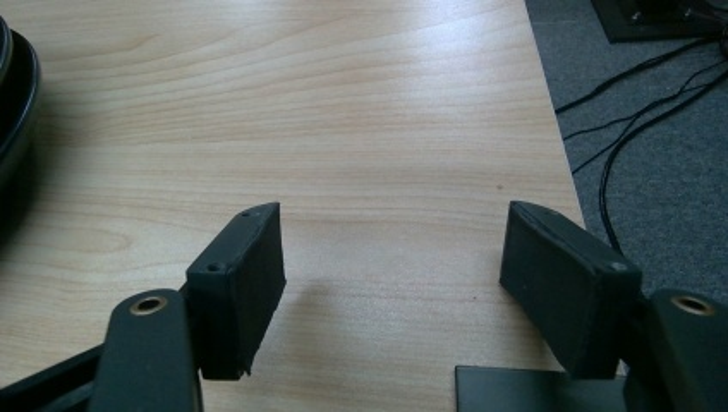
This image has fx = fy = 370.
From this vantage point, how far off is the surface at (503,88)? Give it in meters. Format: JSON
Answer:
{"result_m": 0.148}
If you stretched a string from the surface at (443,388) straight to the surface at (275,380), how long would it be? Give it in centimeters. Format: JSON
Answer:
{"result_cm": 4.4}
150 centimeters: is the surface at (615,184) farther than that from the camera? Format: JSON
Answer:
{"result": false}
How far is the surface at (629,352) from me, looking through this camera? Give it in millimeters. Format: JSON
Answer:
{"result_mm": 63}
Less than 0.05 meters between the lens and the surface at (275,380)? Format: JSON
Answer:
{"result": false}
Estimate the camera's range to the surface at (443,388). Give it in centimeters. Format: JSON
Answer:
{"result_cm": 9.3}
